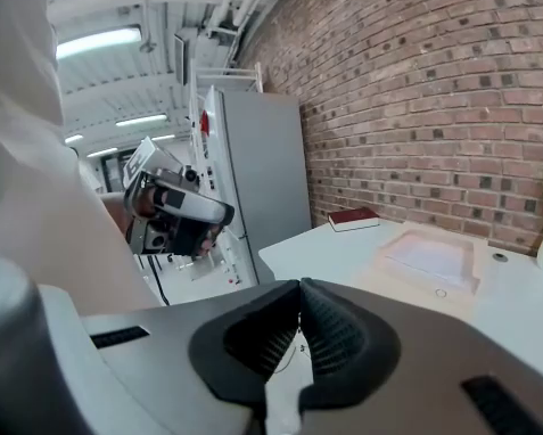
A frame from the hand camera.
### depth from camera for the spot at (x=416, y=285)
37.8 cm

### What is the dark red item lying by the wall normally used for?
Reading or writing in

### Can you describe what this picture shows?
A gripper with dark, ridged fingers is in front of a white table holding a dark red book and a pale, flat, tray-like item, with a brick wall, a tall grey fridge-like cabinet and another handheld device in the background.

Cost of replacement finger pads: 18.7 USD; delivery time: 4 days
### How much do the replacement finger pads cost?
18.7 USD

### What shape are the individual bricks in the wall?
Rectangular

### How far apart are the spot at (x=416, y=285) and the spot at (x=433, y=256) in real space, point to point?
16.9 cm

### What distance separates pixel (x=228, y=289) from pixel (x=393, y=172)?
169.0 cm

